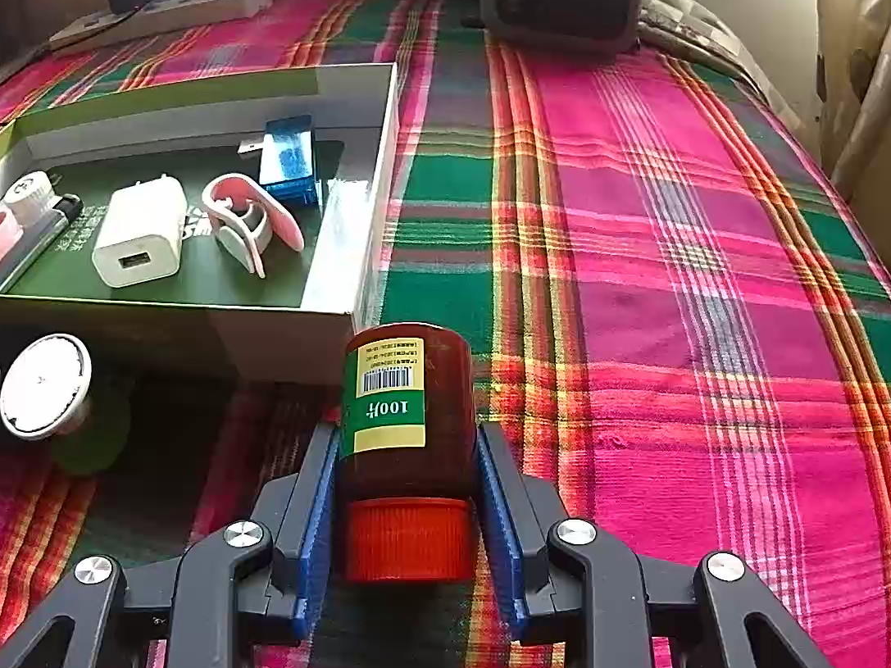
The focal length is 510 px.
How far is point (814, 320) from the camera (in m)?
0.157
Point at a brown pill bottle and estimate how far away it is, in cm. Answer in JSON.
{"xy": [407, 479], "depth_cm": 9.5}
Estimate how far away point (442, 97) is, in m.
0.266
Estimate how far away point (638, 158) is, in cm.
22.7
